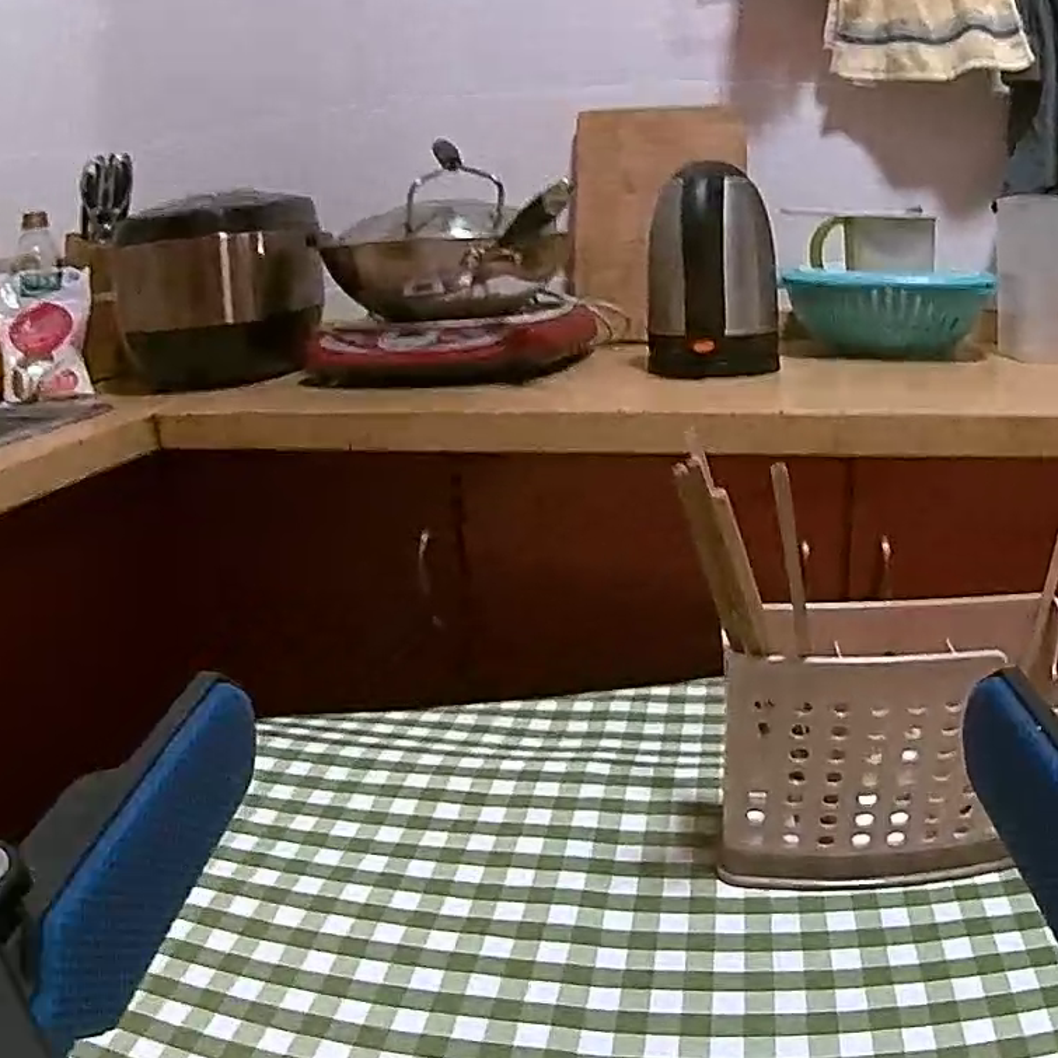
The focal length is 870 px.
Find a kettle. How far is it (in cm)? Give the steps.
Location: (709, 310)
Endpoints: (648, 268), (775, 268)
Size in the image = 775 - 648 = 127 px
Actual size ≈ 13.9 cm
Distance from the camera = focal length · actual size / size in the image = 870 · 13.9 / 127 = 95.2 cm
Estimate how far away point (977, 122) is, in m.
1.16
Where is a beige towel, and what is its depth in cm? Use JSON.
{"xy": [928, 7], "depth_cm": 105.1}
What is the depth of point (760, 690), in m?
0.39
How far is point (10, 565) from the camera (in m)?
0.64
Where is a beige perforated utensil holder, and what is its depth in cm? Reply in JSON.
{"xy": [841, 753], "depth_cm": 39.6}
